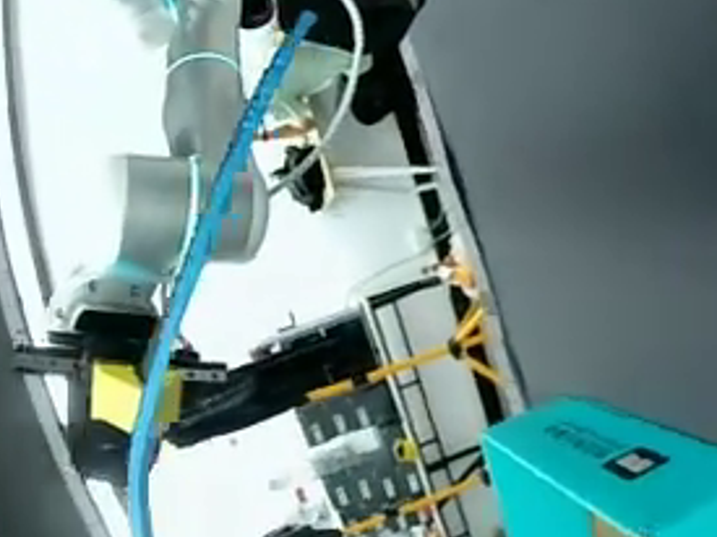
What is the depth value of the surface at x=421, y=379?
Close to 3284 millimetres.
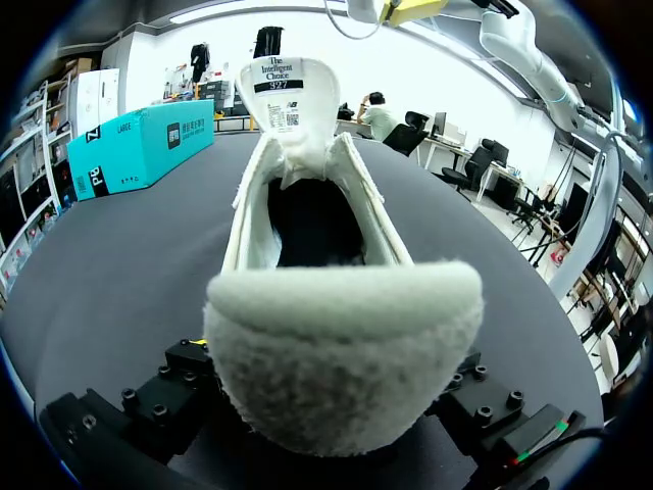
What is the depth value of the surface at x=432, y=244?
Close to 247 millimetres.
